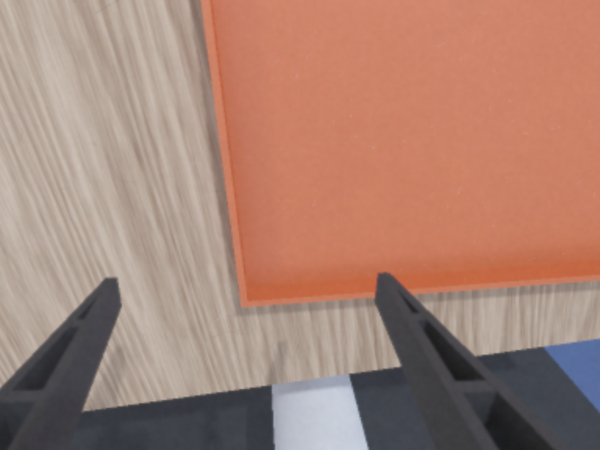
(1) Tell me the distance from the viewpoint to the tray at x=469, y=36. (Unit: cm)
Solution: 18.9
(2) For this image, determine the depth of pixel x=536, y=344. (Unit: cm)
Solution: 28.7
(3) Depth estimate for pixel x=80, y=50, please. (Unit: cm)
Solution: 17.3
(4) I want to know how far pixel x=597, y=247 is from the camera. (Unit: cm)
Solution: 25.2
